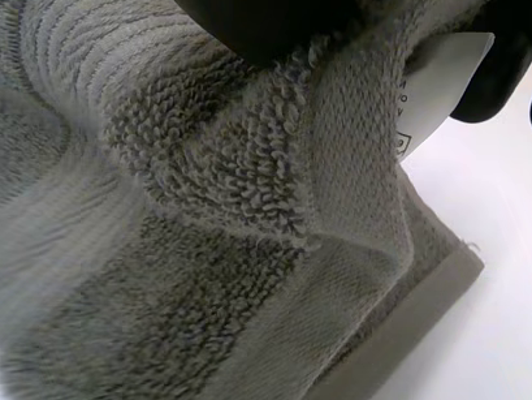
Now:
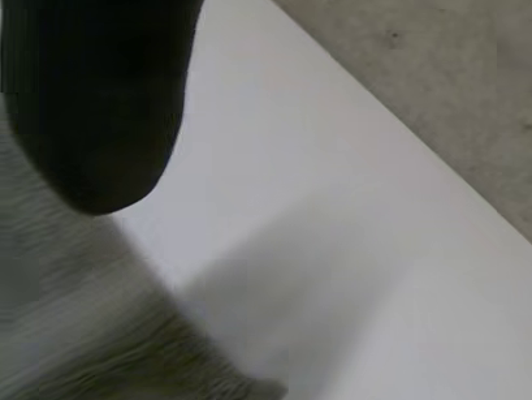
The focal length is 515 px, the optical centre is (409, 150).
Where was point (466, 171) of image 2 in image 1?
out of view
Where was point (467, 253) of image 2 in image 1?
out of view
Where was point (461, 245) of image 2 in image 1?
out of view
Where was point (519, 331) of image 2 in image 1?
out of view
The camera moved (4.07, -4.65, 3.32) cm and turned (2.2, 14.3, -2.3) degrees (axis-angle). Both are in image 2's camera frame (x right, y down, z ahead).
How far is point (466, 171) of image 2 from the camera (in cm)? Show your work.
Match in image 1: out of view, so can't triangulate
Estimated depth ≈ 66.3 cm
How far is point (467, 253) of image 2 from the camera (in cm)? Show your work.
Match in image 1: out of view, so can't triangulate
Estimated depth ≈ 54.7 cm
